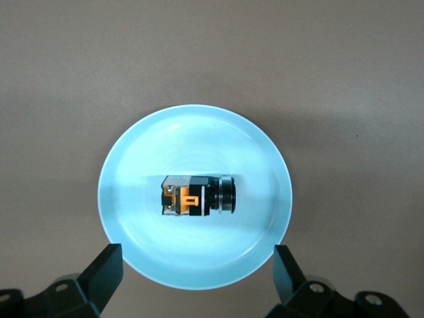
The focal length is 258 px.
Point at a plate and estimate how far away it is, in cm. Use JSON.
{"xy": [133, 166], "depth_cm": 25.1}
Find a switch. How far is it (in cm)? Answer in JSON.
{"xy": [198, 197], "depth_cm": 22.5}
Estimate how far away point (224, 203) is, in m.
0.233
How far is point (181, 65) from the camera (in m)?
0.240
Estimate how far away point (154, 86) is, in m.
0.243
